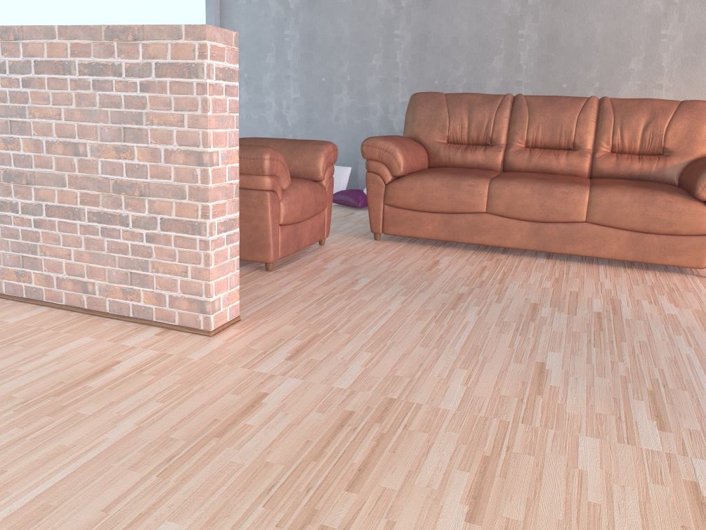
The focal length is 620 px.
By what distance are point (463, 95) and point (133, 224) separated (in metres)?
2.88

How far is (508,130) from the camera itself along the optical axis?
13.9 feet

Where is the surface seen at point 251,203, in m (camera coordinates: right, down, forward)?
(-0.49, -0.30, 3.02)

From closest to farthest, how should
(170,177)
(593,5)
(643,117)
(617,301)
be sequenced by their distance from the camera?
1. (170,177)
2. (617,301)
3. (643,117)
4. (593,5)

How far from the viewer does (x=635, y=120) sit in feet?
13.0

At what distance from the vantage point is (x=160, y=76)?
208cm

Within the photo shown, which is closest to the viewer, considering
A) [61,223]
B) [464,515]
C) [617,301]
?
[464,515]

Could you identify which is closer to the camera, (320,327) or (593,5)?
(320,327)

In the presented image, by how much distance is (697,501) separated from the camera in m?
1.38

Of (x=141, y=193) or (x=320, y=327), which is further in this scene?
(x=320, y=327)

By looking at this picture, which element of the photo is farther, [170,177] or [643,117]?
[643,117]

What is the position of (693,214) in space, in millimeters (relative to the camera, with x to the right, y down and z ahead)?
(1808, -267, 3310)

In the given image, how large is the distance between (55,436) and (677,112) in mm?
3919

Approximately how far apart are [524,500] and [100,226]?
1748 mm

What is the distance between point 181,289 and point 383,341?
0.75 meters

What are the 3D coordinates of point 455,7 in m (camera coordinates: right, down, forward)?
(0.85, -2.14, 5.17)

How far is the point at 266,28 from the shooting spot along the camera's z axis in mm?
5779

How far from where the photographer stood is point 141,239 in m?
2.26

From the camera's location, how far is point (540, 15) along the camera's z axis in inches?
195

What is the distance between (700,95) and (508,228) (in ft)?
7.39

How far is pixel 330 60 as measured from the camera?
564 centimetres

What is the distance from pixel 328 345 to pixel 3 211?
1409 mm

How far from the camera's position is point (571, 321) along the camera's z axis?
257 centimetres
